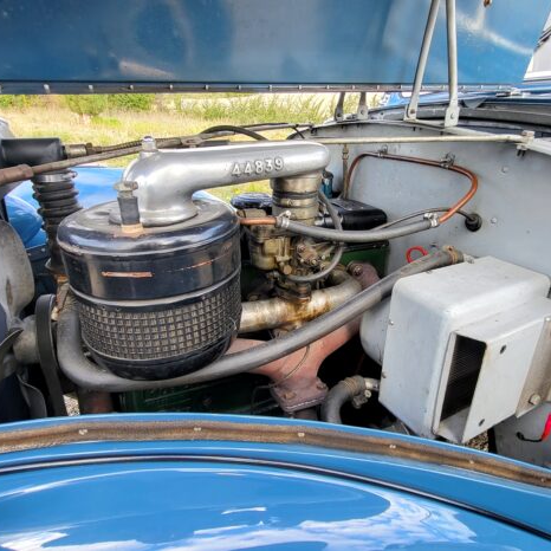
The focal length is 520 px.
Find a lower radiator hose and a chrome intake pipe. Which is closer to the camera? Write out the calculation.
Lower radiator hose: pixel (231, 361), depth ≈ 70.6 cm
Chrome intake pipe: pixel (209, 172), depth ≈ 59.2 cm
Comparison: 59.2 < 70.6
Answer: chrome intake pipe
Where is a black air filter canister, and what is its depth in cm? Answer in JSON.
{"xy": [155, 289], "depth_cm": 55.5}
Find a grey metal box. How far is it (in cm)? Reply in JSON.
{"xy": [464, 344], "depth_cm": 67.2}
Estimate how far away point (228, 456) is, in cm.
48.6
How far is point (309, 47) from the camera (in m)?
0.731
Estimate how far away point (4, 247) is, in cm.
80.6
